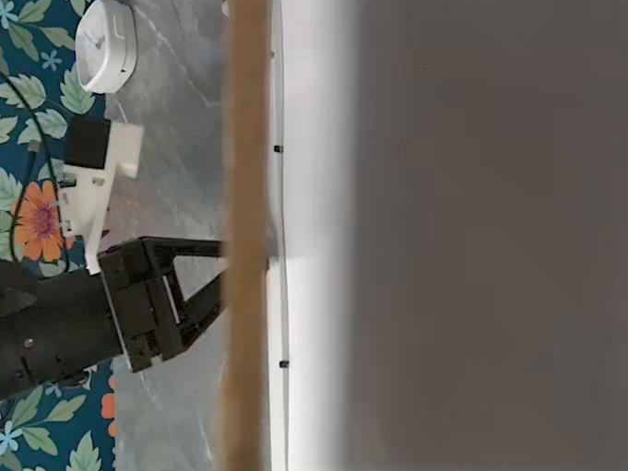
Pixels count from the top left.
Query: Hey, which is nearer the camera, the spot at column 24, row 161 or the spot at column 17, row 299? Tell me briefly.
Result: Going with the spot at column 17, row 299.
Query: Does the gap between the lens and the spot at column 36, row 62 exceed 600 millimetres?
Result: yes
Query: What's the camera depth reading for the spot at column 46, row 232, in millimeters? Tell me briefly.
Result: Close to 839 millimetres.
